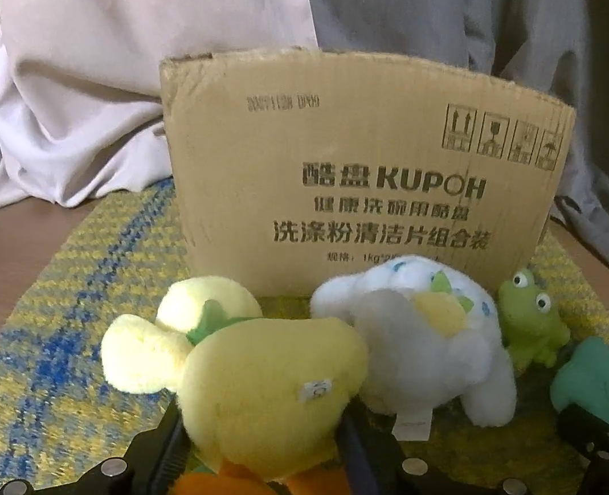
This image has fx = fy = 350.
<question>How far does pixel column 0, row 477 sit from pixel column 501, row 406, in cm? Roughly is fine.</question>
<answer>28</answer>
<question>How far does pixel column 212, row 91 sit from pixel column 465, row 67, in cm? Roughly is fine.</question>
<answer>36</answer>
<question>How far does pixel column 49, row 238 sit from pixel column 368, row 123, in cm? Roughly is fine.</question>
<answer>34</answer>
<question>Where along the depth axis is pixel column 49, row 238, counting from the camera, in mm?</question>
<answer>310</answer>
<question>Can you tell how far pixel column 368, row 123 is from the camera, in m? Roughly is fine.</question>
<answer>0.16</answer>
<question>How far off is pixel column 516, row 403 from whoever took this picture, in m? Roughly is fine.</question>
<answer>0.17</answer>
